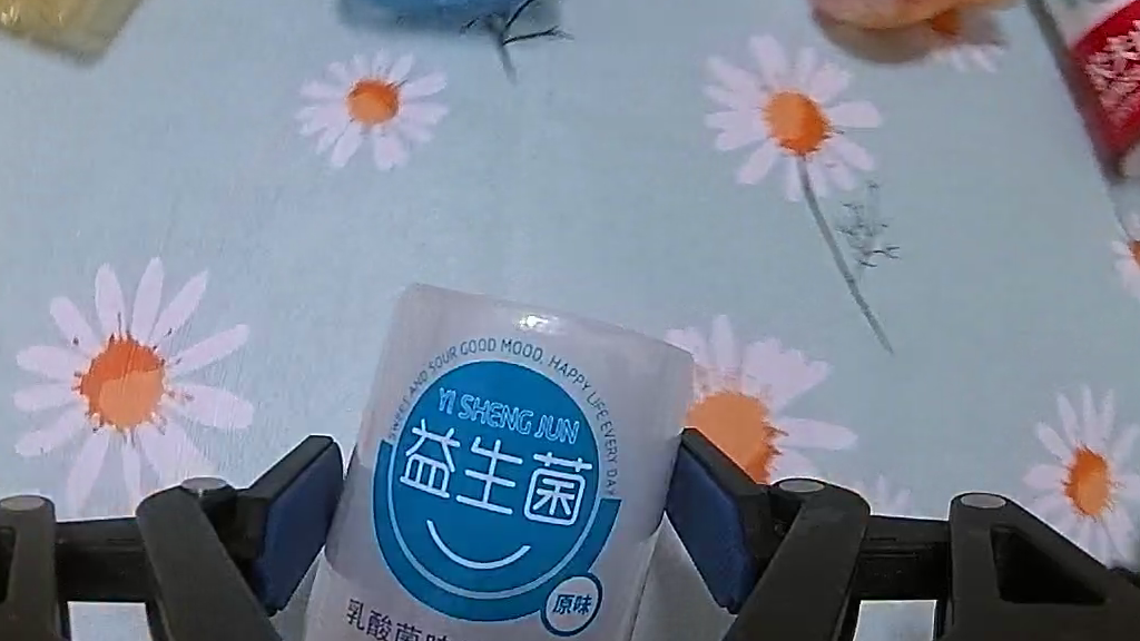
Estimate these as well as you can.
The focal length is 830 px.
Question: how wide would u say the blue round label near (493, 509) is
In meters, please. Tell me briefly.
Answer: About 0.036 m across.

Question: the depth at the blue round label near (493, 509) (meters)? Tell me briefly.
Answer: It's about 0.115 m away.

